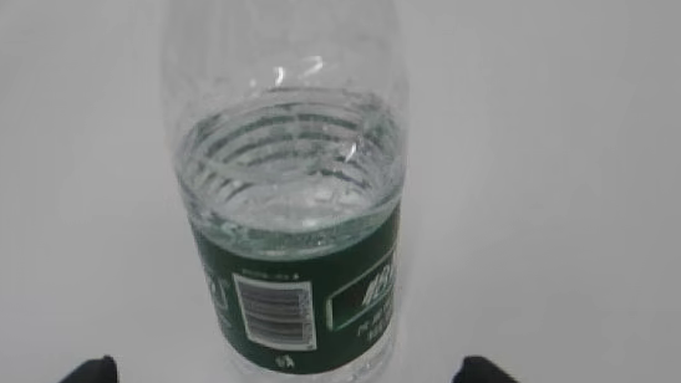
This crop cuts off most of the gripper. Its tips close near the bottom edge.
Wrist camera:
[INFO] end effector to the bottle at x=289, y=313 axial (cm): 4.4
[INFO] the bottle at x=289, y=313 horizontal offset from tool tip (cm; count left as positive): -0.4
